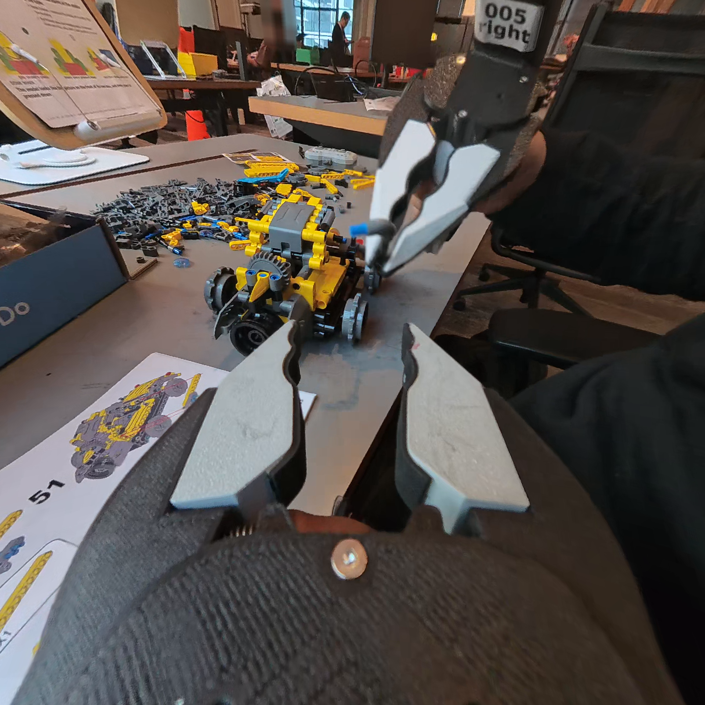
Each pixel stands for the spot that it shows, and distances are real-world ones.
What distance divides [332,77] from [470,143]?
1195 millimetres

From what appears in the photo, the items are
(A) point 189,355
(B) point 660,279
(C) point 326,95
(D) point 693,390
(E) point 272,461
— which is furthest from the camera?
(C) point 326,95

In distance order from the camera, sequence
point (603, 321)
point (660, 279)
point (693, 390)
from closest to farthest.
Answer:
point (693, 390), point (660, 279), point (603, 321)

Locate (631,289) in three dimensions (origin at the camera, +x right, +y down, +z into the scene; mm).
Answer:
(1689, -381, 1791)

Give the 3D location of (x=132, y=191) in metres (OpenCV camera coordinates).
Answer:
(-0.315, -0.230, 0.423)

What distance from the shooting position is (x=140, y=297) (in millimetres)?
264

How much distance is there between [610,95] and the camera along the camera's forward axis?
81.2cm

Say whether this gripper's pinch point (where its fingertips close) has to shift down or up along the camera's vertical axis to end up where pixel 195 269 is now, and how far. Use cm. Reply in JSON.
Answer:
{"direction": "up", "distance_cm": 7.1}

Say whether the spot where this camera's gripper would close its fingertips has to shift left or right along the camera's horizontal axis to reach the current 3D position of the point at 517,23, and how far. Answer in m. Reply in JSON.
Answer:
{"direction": "right", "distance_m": 0.095}

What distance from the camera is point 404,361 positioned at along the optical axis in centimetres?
11.6

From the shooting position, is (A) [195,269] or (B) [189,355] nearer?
(B) [189,355]

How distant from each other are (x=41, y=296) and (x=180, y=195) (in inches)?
11.15

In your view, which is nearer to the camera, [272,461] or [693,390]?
[272,461]

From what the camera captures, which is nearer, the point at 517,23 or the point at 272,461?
the point at 272,461

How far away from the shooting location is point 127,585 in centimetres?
5.0

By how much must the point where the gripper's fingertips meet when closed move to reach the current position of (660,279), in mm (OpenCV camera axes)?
(302, -56, 137)

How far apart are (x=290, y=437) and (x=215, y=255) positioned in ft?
1.046

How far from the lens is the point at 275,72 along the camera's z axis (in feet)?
10.516

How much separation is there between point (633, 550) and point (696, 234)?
284mm

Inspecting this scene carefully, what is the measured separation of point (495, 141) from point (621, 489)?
0.678 ft

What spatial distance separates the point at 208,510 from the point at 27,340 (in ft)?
0.815

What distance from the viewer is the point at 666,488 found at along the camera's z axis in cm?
12.8

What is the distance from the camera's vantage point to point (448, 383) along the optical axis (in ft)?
0.309

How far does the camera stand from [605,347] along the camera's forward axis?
32.1cm

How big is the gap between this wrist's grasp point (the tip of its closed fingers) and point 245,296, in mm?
84

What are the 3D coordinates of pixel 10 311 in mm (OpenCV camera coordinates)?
(-222, -27, 192)

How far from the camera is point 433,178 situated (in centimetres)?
22.4
